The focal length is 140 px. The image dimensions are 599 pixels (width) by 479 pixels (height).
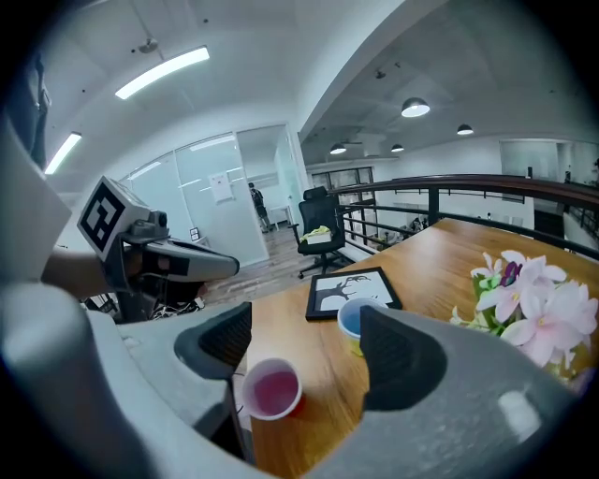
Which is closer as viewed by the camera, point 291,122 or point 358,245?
point 358,245

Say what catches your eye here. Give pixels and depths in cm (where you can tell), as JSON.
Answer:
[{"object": "blue cup", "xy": [353, 317], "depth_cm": 19.9}, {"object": "red cup", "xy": [272, 389]}]

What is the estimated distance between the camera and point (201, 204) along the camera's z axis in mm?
2128

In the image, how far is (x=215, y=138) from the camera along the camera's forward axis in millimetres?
1965

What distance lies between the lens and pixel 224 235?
7.711 ft

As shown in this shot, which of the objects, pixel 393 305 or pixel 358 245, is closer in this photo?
pixel 393 305

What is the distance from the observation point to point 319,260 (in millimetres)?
1997

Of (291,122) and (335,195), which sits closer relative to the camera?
(335,195)

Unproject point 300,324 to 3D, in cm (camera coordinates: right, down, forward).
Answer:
(-0.2, 19.0, 27.7)

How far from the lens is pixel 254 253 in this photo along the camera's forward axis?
2596 millimetres

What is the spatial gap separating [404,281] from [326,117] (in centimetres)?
521.0

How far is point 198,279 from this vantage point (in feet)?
0.42

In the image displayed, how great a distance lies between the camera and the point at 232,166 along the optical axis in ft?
7.09

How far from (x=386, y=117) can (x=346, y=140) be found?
172.5cm

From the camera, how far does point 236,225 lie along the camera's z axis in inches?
93.88

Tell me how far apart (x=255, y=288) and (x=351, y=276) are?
1741 millimetres

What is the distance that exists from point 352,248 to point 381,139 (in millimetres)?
4955

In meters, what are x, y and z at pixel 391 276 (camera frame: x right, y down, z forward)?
(0.243, 0.108, 0.337)
